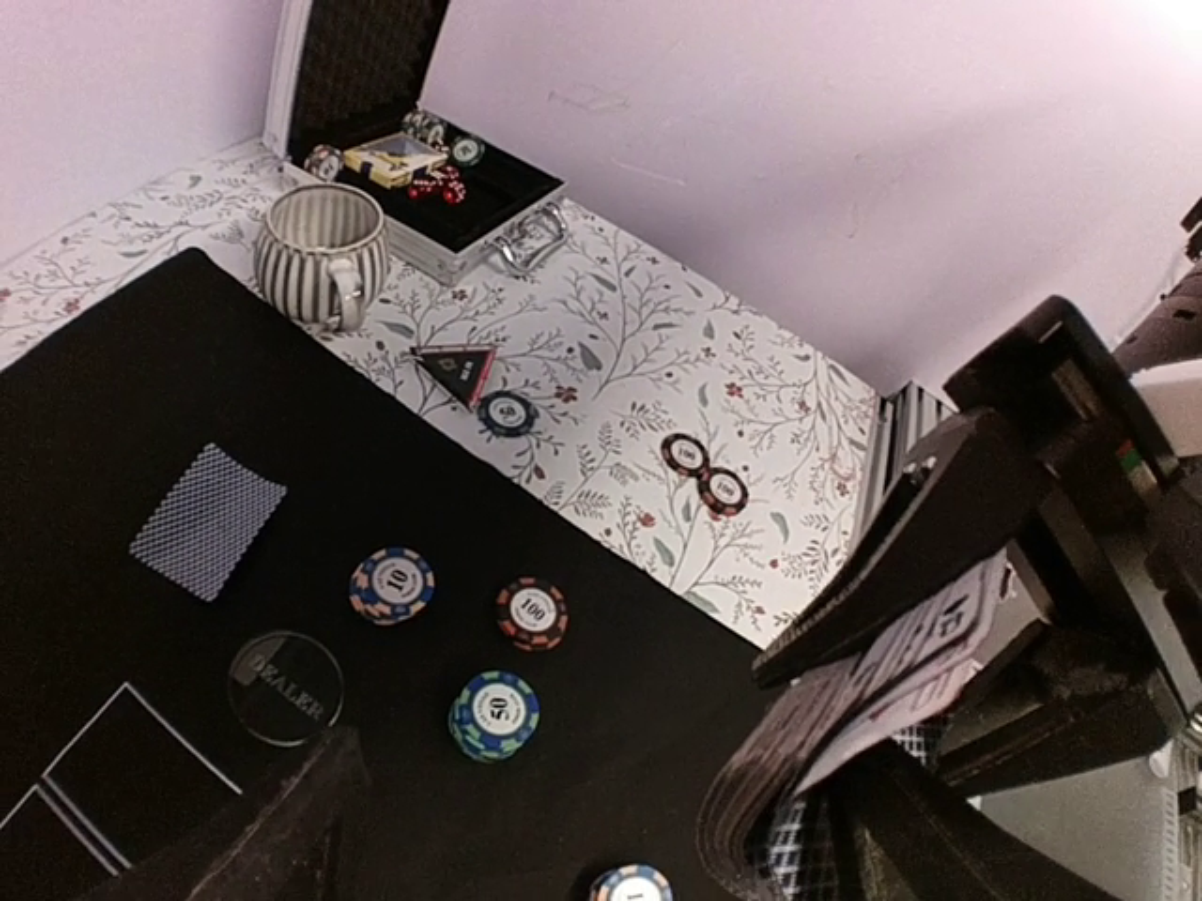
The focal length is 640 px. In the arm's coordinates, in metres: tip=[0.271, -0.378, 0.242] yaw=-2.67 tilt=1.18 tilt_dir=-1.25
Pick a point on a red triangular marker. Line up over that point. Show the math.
Red triangular marker: at (457, 366)
Going straight down, the gripper lands at: (434, 846)
Error right in the image ≈ -0.026 m (measured parallel to the ground, though from here the point appears right of the landing spot)
Error up in the image ≈ 0.315 m
Image right, in the arm's axes = (cos(yaw), sin(yaw)) = (cos(-2.67), sin(-2.67)) = (-0.891, -0.454)
Image up, in the arm's axes = (-sin(yaw), cos(yaw)) = (0.454, -0.891)
Move = error right × image right + error up × image up = -0.026 × (-0.891, -0.454) + 0.315 × (0.454, -0.891) = (0.166, -0.269) m
New position = tip + move = (0.271, -0.378) + (0.166, -0.269) = (0.437, -0.647) m
Length of the move = √(0.166² + (-0.269)²) = 0.316 m
Lined up before the move (within 0.02 m)? 0.316 ≥ 0.02, so no
